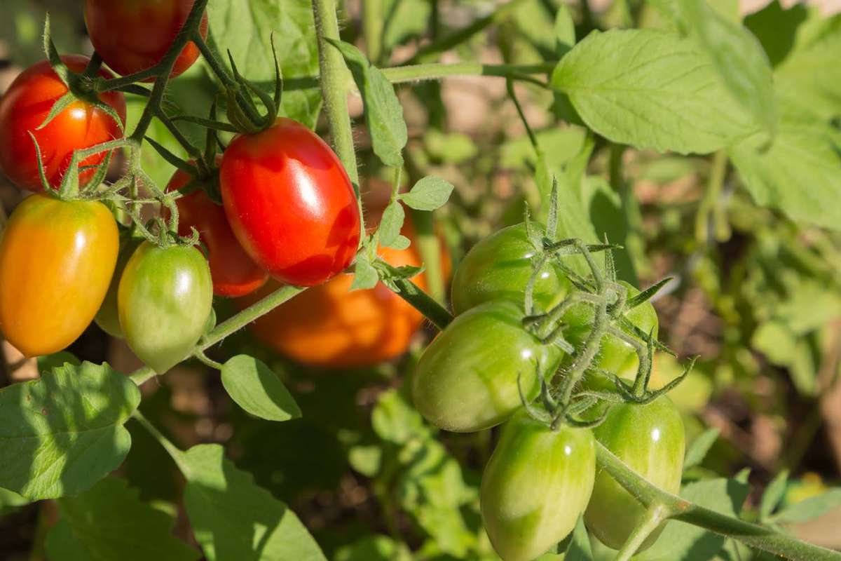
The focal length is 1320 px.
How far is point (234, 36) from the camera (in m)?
0.422
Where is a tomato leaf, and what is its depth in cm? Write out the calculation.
Position in the image: (651, 92)
Opposite edges: (562, 59), (755, 129)
Apparent span = √((755 - 562)² + (129 - 59)²) = 205 px
Actual span ≈ 6.7 cm
Depth = focal length × actual span / apparent span = 1320 × 6.7 / 205 = 43.1 cm
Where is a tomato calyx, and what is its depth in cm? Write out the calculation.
Position in the image: (247, 102)
Opposite edges: (237, 130), (273, 34)
Apparent span = √((273 - 237)² + (130 - 34)²) = 103 px
Actual span ≈ 2.8 cm
Depth = focal length × actual span / apparent span = 1320 × 2.8 / 103 = 35.9 cm
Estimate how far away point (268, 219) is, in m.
0.365
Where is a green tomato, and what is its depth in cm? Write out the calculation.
Position in the image: (642, 455)
Opposite edges: (606, 544), (664, 396)
Apparent span = √((664 - 606)² + (544 - 396)²) = 159 px
Actual span ≈ 4.5 cm
Depth = focal length × actual span / apparent span = 1320 × 4.5 / 159 = 37.4 cm
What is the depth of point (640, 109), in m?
0.431
